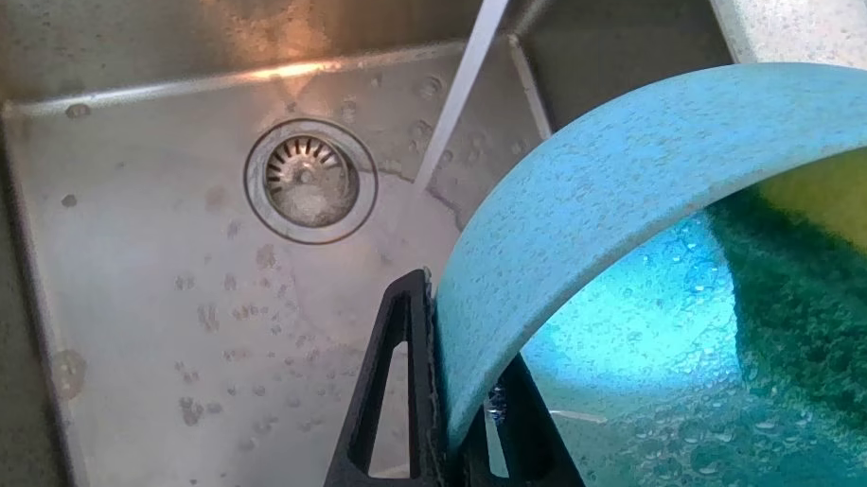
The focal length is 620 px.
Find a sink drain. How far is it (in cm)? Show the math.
Pixel: (309, 169)
Edges: (245, 181), (376, 181)
Span in the image = 376 - 245 = 131 px
Actual span ≈ 11.2 cm
Depth = focal length * actual span / span in the image = 620 * 11.2 / 131 = 53.0 cm
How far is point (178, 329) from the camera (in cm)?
48.3
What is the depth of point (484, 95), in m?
0.578
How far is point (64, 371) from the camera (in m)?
0.457
